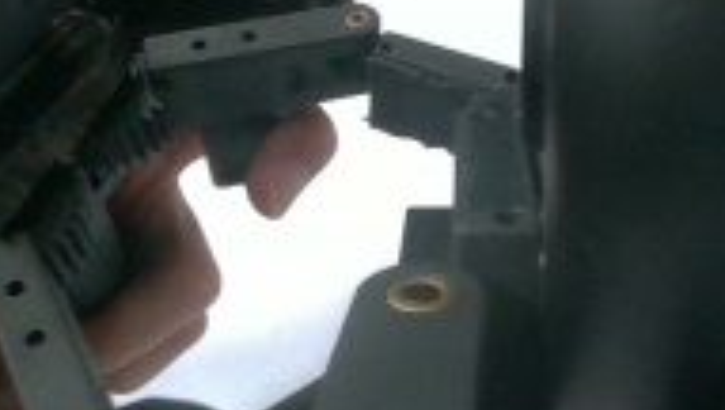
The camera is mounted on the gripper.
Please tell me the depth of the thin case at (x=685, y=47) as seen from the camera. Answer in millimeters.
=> 42 millimeters
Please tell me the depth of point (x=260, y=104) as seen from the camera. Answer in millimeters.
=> 181 millimeters
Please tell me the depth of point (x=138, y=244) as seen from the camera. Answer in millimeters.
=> 206 millimeters
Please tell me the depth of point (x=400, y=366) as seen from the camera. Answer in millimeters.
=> 63 millimeters
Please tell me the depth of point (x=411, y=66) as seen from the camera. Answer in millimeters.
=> 171 millimeters
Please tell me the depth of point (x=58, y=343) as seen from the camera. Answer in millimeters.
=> 136 millimeters
